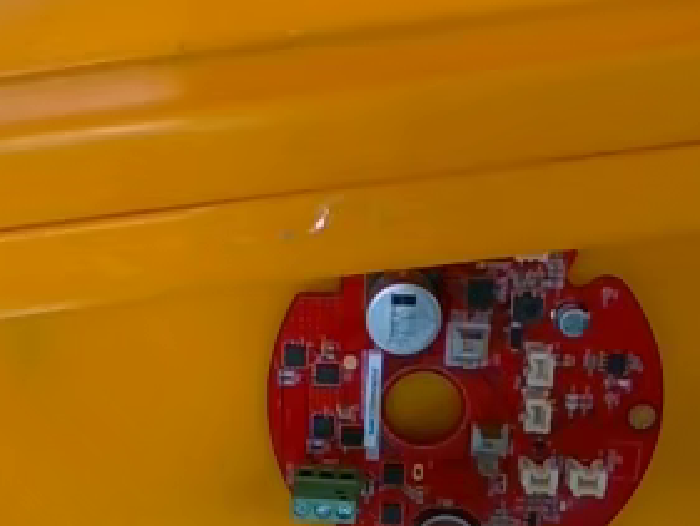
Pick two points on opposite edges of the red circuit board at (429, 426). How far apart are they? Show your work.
Actual span: about 9.1 cm
Edges: (274, 445), (660, 400)
Span in pixels = sqrt((660 - 274)^2 + (445 - 400)^2) = 389 px
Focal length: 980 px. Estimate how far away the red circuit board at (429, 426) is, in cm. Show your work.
Distance from the camera = focal length * actual span / span in pixels = 980 * 9.1 / 389 = 22.9 cm
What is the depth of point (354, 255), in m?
0.162
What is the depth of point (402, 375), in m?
0.233
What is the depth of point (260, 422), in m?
0.244
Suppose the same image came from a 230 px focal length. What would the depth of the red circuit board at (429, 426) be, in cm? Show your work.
Distance from the camera = focal length * actual span / span in pixels = 230 * 9.1 / 389 = 5.4 cm
